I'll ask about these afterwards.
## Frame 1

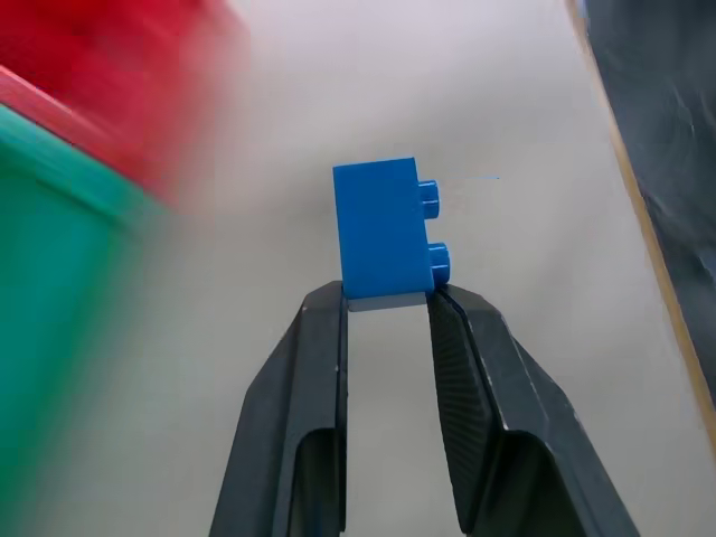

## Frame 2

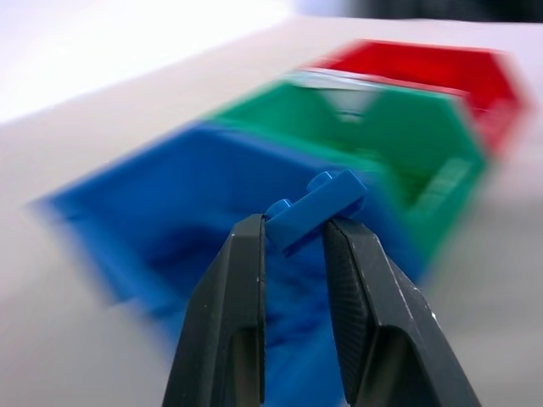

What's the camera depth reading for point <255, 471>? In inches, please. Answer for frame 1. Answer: 2.3 inches
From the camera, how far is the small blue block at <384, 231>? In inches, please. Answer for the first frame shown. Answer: 3.7 inches
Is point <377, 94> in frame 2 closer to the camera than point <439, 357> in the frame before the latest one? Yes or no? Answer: no
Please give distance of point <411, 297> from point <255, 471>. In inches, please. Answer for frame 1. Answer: 1.9 inches
